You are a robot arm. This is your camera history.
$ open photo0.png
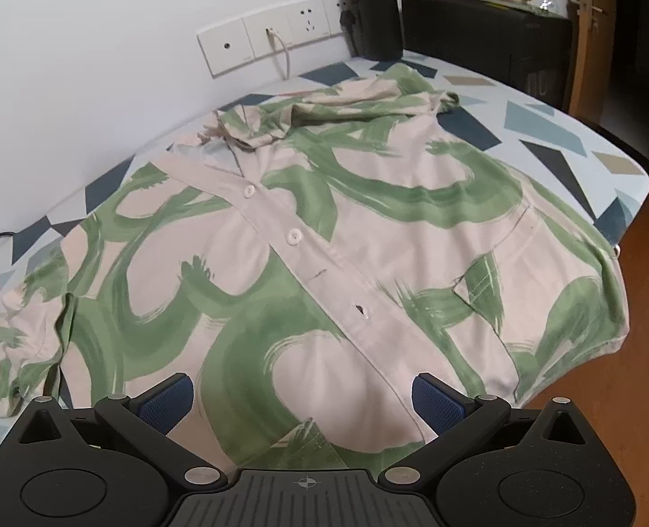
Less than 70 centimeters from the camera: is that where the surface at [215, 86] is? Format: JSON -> {"answer": true}
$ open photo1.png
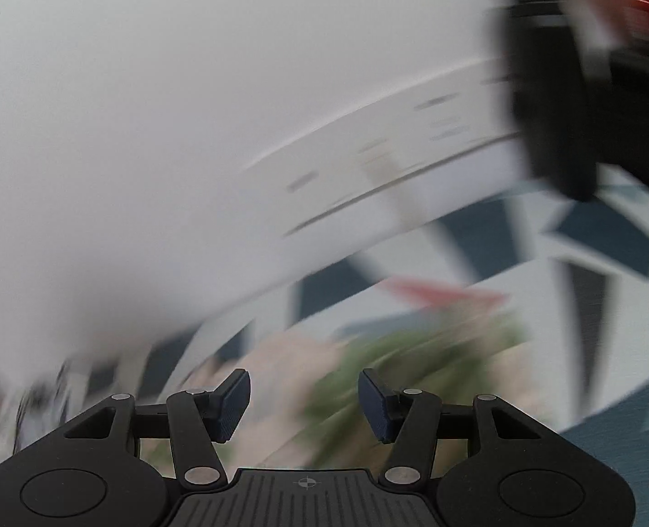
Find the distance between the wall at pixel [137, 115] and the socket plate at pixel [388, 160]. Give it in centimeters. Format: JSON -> {"answer_cm": 26.8}
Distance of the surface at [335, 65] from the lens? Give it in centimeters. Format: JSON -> {"answer_cm": 29.0}
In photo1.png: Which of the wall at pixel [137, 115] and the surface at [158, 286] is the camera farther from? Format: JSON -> {"answer": "surface at [158, 286]"}
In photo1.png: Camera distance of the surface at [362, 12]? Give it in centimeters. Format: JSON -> {"answer_cm": 26.0}
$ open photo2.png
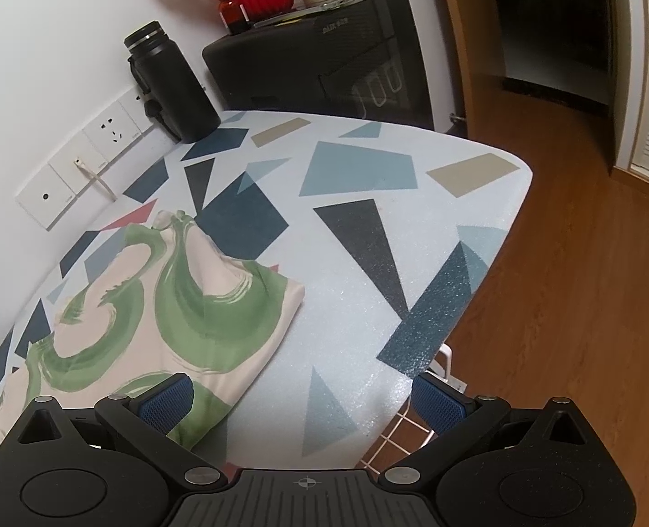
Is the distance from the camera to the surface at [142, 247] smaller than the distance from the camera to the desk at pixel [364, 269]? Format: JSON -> {"answer": false}
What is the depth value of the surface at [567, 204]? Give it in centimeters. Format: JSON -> {"answer_cm": 115.5}
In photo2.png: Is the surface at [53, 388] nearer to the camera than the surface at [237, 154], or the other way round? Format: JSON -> {"answer": "surface at [53, 388]"}
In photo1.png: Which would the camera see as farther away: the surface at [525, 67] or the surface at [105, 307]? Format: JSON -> {"answer": "surface at [105, 307]"}
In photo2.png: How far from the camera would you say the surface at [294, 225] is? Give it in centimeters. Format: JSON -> {"answer_cm": 33.2}
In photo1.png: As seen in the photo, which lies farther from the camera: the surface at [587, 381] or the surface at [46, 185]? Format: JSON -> {"answer": "surface at [46, 185]"}
